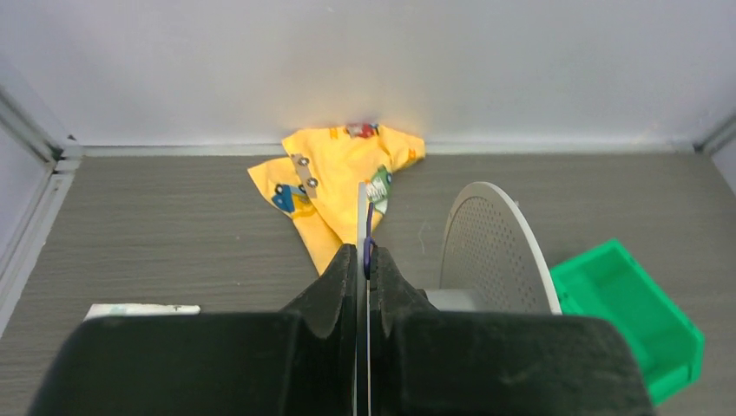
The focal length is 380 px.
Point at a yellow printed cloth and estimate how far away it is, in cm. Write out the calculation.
Pixel: (348, 155)
Endpoints: (290, 217), (393, 129)
Apparent size = sqrt((393 - 290)^2 + (217 - 129)^2) = 135 px
Real size: about 22.1 cm
Distance from the camera = focal length * real size / apparent size = 380 * 22.1 / 135 = 62.2 cm
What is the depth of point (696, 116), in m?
0.654
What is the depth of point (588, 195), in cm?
62.3
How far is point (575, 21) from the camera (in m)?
0.491
